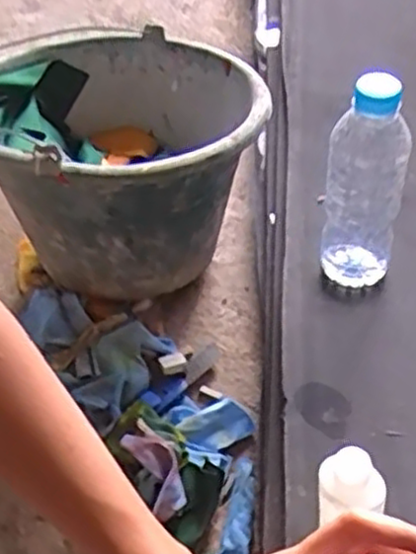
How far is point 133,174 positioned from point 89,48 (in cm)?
24.1

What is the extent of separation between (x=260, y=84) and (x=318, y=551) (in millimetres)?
406

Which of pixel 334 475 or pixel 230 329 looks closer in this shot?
pixel 334 475

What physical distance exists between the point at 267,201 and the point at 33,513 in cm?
35.7

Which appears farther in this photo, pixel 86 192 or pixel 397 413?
pixel 86 192

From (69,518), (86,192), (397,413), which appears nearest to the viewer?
(69,518)

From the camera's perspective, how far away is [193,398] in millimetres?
606

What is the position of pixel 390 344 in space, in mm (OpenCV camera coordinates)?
(139, 51, 545)

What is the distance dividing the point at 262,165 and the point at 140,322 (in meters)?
0.23

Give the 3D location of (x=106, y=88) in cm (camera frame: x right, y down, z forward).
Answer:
(-9.6, -17.9, 73.2)

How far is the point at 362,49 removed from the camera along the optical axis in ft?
2.70

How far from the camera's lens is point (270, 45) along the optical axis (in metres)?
0.90

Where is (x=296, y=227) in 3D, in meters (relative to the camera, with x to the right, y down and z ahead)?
(0.077, -0.042, 0.633)

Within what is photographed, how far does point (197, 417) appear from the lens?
1.868 feet

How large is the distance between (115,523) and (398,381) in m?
0.24

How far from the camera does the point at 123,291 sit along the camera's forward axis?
25.19 inches

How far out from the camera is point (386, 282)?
590 millimetres

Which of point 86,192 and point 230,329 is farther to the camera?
point 230,329

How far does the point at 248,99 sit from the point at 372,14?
0.891 ft

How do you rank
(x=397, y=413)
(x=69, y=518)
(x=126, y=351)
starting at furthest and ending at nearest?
(x=126, y=351) → (x=397, y=413) → (x=69, y=518)

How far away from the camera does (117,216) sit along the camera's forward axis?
57.7 centimetres

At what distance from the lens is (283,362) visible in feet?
1.78

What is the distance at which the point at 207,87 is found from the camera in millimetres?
692
